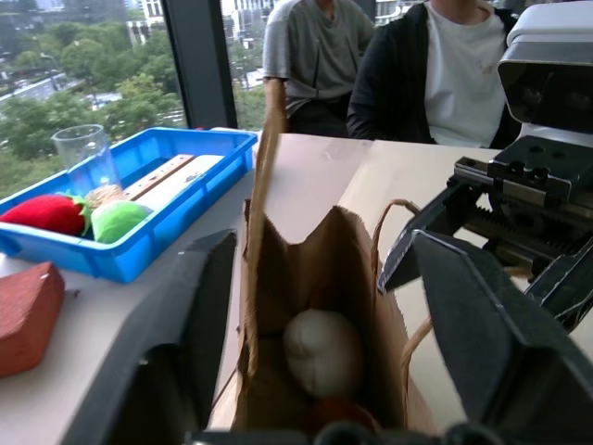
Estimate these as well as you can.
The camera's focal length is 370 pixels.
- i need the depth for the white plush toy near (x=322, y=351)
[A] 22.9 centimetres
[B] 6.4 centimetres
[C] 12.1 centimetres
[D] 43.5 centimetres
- [A]
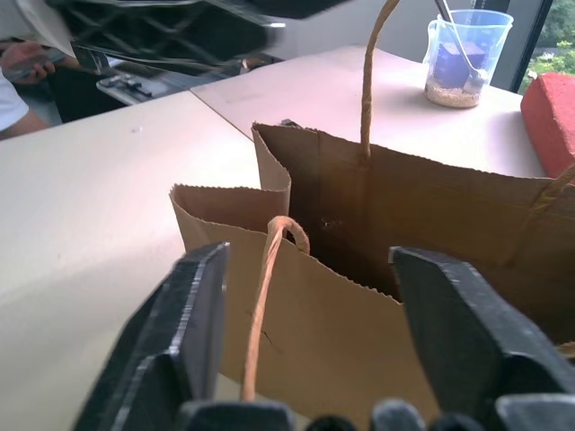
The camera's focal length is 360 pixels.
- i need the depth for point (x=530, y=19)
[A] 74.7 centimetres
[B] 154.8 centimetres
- [A]
